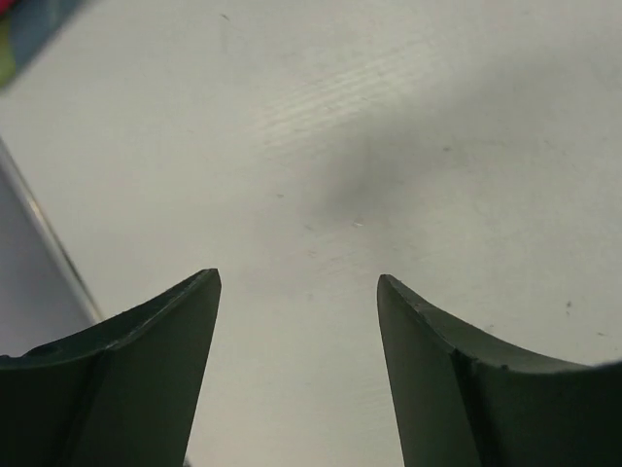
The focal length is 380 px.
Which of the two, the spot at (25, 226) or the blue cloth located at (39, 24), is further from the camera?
the spot at (25, 226)
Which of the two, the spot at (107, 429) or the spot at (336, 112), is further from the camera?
the spot at (336, 112)
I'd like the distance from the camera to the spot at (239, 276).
roughly 282 mm
